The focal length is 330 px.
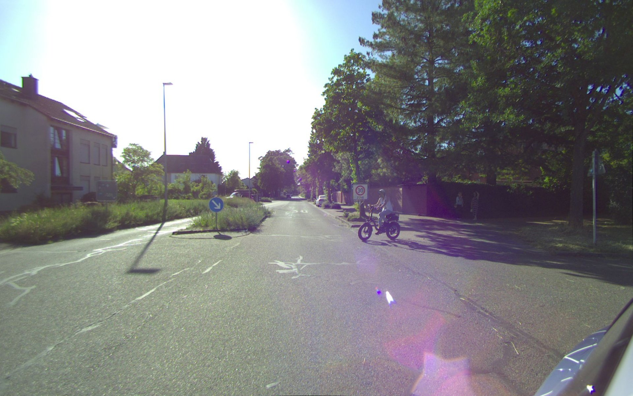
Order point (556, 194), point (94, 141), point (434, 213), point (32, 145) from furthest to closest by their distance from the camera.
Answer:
point (94, 141) > point (556, 194) > point (32, 145) > point (434, 213)

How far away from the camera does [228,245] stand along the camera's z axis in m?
9.20

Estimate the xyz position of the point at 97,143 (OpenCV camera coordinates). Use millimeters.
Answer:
(-18375, -4169, 27937)

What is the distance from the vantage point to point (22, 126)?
21969mm

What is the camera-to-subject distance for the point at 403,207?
22.6m

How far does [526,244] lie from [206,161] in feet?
253

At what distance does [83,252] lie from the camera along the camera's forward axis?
842 centimetres

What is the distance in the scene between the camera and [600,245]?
8934 millimetres

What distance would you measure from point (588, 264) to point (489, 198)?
52.8 ft

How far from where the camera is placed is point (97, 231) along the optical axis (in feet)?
42.7

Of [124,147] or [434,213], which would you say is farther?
[124,147]

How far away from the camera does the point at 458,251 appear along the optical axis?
8806mm

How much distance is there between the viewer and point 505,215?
20.5 meters

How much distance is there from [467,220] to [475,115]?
6.62 meters

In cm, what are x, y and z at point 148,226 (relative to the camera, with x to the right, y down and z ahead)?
(-770, 146, 1537)

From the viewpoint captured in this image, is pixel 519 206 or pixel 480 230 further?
pixel 519 206

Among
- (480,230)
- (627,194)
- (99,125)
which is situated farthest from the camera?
(99,125)

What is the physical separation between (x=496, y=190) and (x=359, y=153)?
12314 millimetres

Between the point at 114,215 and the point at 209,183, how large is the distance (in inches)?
1936

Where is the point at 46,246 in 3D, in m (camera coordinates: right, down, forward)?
(-7.94, 1.49, 9.77)

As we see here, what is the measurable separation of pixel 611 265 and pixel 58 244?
14.7 meters

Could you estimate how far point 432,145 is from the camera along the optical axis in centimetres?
1699
